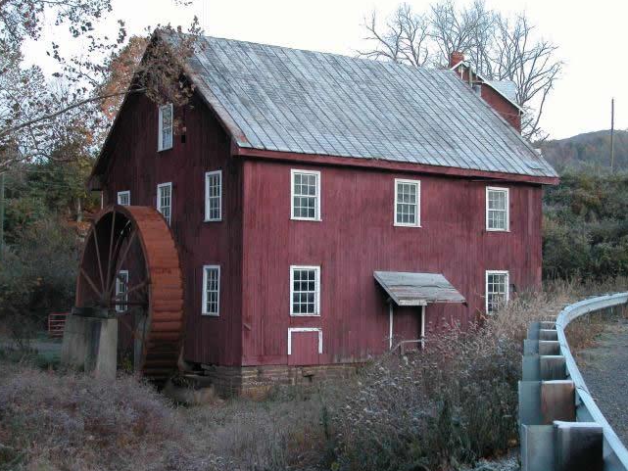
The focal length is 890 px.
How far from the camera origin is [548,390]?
17.1 ft

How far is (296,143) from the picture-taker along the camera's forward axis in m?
20.0

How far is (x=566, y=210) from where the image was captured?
37147 mm

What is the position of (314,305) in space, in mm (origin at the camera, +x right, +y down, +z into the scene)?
(22, 1585, 20313)

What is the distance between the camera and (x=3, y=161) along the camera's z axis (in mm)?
16225

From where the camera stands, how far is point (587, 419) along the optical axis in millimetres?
4690

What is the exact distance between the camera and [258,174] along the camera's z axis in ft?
64.5

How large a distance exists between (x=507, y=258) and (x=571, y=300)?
592 centimetres

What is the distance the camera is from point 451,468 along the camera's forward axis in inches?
285

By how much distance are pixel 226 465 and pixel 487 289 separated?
44.1 ft

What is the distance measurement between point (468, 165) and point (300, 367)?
694 cm

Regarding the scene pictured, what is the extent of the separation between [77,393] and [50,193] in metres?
25.0

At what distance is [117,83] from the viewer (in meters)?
16.8

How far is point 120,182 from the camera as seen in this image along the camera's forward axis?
25.5 m

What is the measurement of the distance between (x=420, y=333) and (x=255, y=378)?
4716 millimetres

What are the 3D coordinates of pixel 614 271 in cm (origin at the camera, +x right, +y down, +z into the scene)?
(1054, 127, 3118)

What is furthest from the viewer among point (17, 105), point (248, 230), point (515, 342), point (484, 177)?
point (484, 177)

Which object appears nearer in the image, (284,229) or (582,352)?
(582,352)

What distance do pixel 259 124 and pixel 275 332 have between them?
4.66 meters

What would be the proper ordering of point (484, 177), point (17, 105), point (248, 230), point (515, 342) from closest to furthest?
point (515, 342) → point (17, 105) → point (248, 230) → point (484, 177)

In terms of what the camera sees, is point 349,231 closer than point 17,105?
No

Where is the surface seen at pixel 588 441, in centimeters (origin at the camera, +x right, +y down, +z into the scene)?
(126, 95, 410)

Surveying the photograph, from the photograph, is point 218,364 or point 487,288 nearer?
point 218,364
